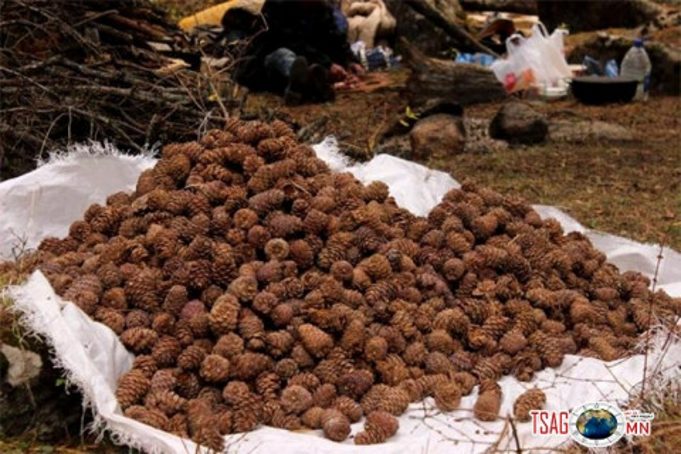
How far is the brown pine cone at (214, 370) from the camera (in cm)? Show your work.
Edges: (200, 368), (230, 368)
Physical span ≈ 8.8 cm
Span in pixels = 230 - 200 = 30 px
Focal length ≈ 940 px
Depth = focal length × physical span / span in pixels = 940 × 8.8 / 30 = 275.7 cm
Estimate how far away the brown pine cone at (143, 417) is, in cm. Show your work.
Edges: (124, 410), (167, 426)
Physical span ≈ 12.7 cm
Span in pixels = √((167 - 124)² + (426 - 410)²) = 46 px
Depth = focal length × physical span / span in pixels = 940 × 12.7 / 46 = 259.5 cm
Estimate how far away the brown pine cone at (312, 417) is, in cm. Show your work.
Edges: (300, 418), (322, 418)
Physical span ≈ 6.1 cm
Span in pixels = 322 - 300 = 22 px
Depth = focal length × physical span / span in pixels = 940 × 6.1 / 22 = 260.6 cm
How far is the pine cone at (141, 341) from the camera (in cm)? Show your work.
Edges: (120, 337), (158, 337)
Physical span ≈ 11.5 cm
Span in pixels = 158 - 120 = 38 px
Depth = focal length × physical span / span in pixels = 940 × 11.5 / 38 = 284.5 cm
